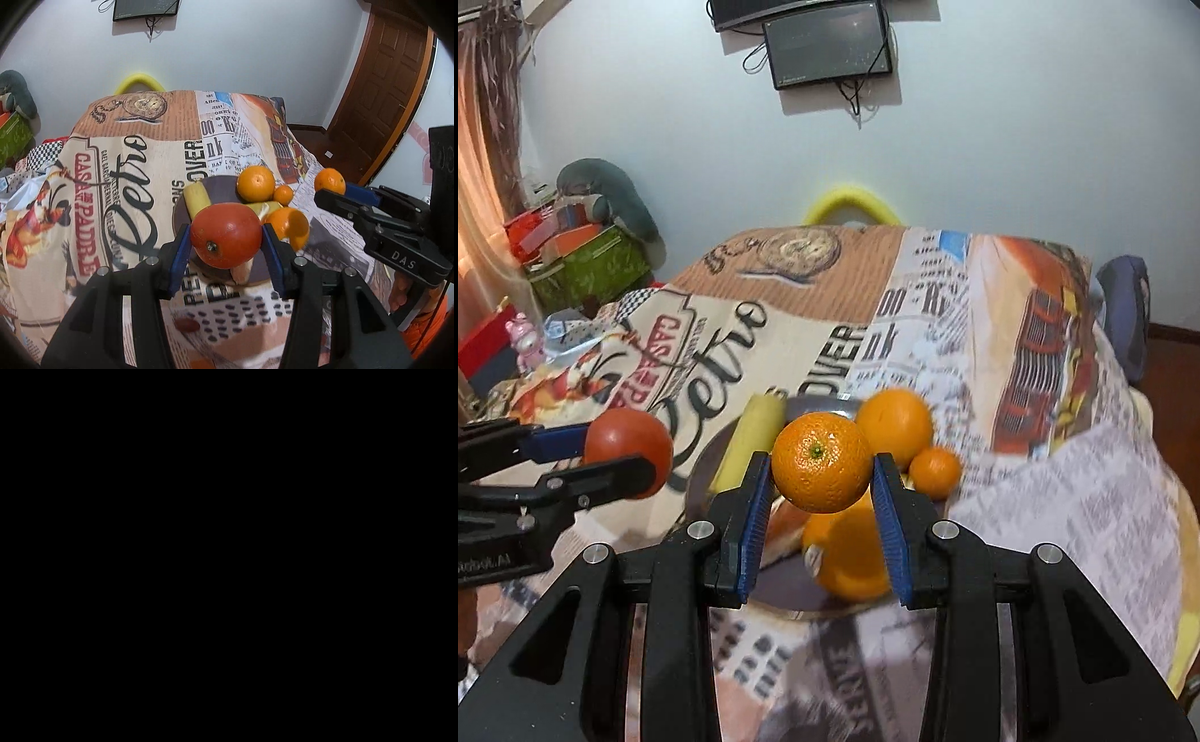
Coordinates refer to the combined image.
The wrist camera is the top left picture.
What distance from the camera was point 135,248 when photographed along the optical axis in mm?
201

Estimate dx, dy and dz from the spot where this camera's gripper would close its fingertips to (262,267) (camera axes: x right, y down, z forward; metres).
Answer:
(0.047, 0.079, 0.082)

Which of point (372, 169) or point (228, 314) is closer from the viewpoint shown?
point (228, 314)

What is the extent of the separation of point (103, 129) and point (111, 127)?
2.1 cm

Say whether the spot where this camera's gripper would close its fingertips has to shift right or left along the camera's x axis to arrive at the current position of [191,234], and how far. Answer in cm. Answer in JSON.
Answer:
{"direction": "left", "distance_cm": 2.3}

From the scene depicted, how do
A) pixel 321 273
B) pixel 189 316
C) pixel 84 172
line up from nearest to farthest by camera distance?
pixel 321 273 < pixel 189 316 < pixel 84 172

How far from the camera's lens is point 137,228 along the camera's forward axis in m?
0.222

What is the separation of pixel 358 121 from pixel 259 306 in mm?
2089

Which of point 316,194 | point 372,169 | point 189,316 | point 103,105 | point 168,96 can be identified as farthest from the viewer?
point 372,169

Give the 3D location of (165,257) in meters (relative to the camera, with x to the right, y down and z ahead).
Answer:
(-0.032, 0.038, 0.079)

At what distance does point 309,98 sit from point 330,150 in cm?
63.1

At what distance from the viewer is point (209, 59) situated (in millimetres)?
1002

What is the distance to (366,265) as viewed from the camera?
0.233m

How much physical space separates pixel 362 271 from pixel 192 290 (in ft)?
0.991

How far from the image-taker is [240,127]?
437 millimetres

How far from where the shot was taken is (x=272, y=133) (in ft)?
1.446

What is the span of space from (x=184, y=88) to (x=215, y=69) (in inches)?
10.61

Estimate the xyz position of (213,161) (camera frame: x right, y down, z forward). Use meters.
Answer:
(-0.029, -0.044, 0.358)

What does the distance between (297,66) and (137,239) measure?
170.8 cm

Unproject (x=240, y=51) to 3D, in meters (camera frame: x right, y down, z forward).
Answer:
(0.090, -0.960, 1.014)

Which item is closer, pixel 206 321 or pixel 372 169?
pixel 206 321

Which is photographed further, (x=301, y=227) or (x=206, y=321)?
(x=301, y=227)

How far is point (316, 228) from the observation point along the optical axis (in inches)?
11.12

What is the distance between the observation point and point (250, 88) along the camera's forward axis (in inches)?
51.08

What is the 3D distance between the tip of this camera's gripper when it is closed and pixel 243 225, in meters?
0.030

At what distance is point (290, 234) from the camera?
7.92 inches

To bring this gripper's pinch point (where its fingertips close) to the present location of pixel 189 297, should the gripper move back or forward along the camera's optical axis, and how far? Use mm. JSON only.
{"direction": "forward", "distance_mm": 45}
